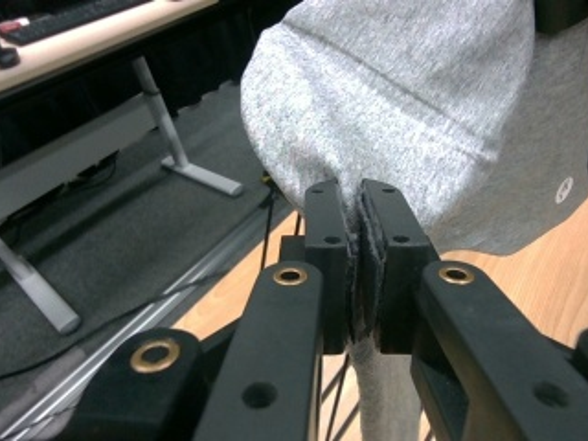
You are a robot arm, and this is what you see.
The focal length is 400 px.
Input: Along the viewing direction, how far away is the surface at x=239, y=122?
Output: approx. 2.207 metres
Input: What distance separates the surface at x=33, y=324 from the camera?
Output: approx. 1.371 metres
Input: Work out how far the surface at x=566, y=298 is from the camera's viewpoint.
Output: approx. 0.389 metres
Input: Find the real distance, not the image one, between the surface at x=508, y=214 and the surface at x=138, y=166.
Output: approx. 2.050 metres
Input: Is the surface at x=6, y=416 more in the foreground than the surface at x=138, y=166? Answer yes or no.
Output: yes
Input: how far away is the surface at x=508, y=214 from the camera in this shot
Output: approx. 0.185 metres
